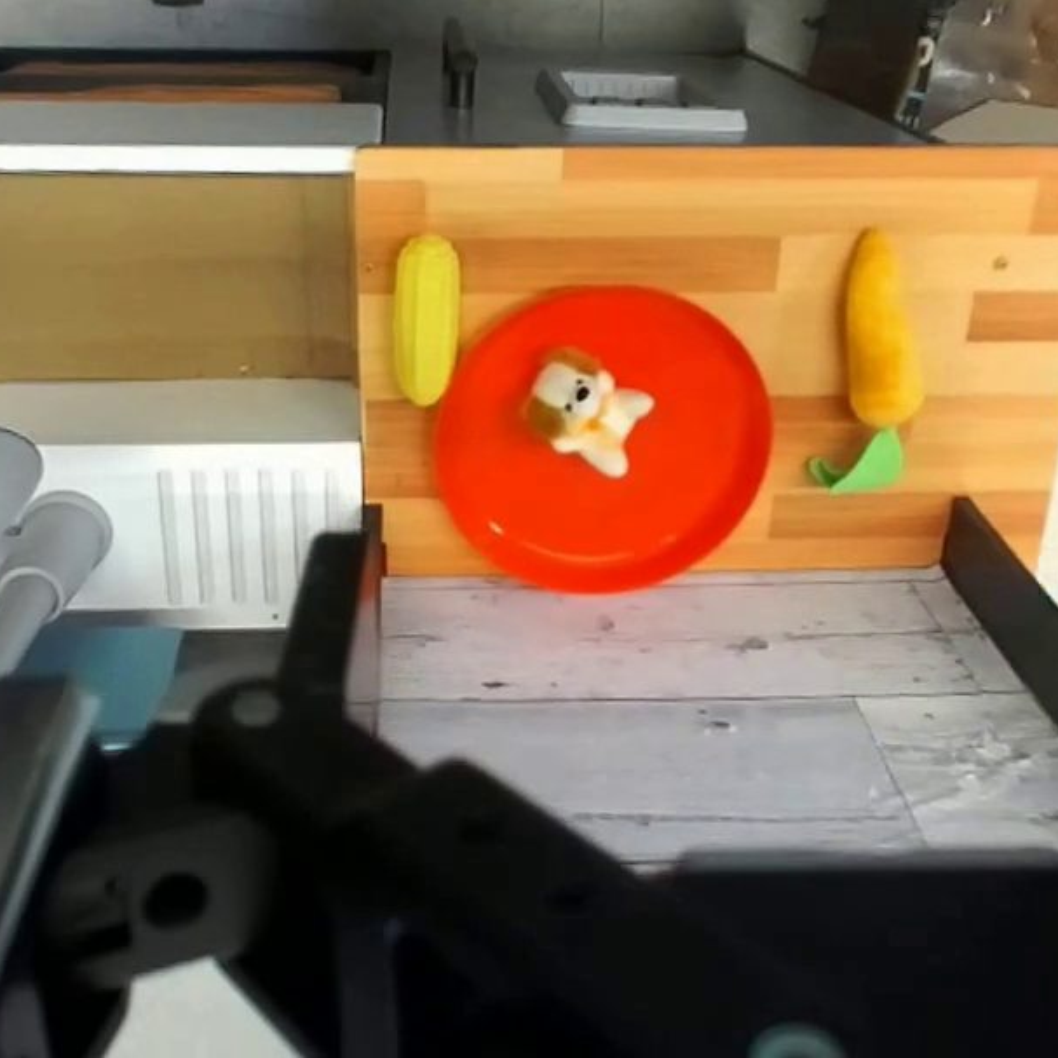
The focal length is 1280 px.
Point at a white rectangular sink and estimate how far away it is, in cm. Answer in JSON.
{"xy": [39, 157], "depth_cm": 66.0}
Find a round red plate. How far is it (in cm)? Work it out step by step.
Location: (675, 490)
Edges: (431, 440), (773, 440)
Span in pixels = 773 − 431 = 342 px
Physical span ≈ 17.7 cm
Depth = focal length × physical span / span in pixels = 1280 × 17.7 / 342 = 66.2 cm
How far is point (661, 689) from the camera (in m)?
0.610
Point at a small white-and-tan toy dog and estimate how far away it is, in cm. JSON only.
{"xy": [588, 412], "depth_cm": 62.3}
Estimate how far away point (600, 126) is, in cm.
72.4
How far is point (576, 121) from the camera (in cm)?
72.4
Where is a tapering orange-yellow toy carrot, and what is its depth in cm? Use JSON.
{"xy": [881, 333], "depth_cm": 63.8}
